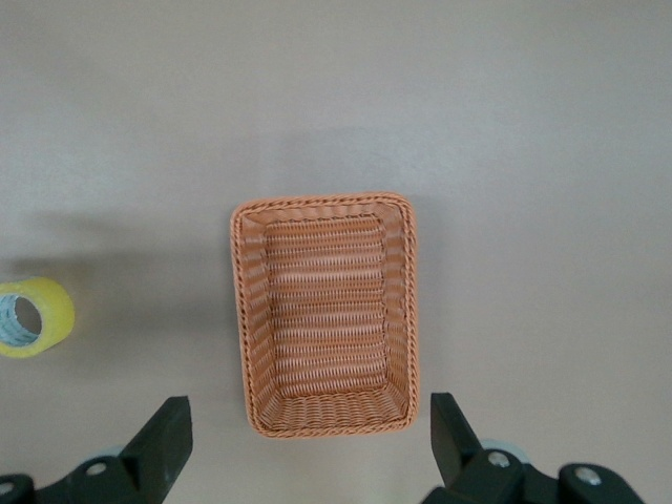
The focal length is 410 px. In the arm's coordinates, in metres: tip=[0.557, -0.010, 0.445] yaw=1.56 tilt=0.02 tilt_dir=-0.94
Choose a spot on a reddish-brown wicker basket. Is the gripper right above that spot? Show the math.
Reddish-brown wicker basket: pixel (326, 263)
Spot straight below the gripper: (334, 255)
Error right in the image ≈ -0.013 m
Error up in the image ≈ -0.011 m
Image right, in the arm's axes = (cos(yaw), sin(yaw)) = (cos(1.56), sin(1.56)) = (0.011, 1.000)
Image up, in the arm's axes = (-sin(yaw), cos(yaw)) = (-1.000, 0.011)
Move = error right × image right + error up × image up = -0.013 × (0.011, 1.000) + (-0.011) × (-1.000, 0.011) = (0.011, -0.013) m
Target = tip + move = (0.557, -0.010) + (0.011, -0.013) = (0.568, -0.023) m
Length of the move = √(0.011² + (-0.013)²) = 0.017 m
Lined up (within 0.02 m)? 0.017 < 0.02, so yes
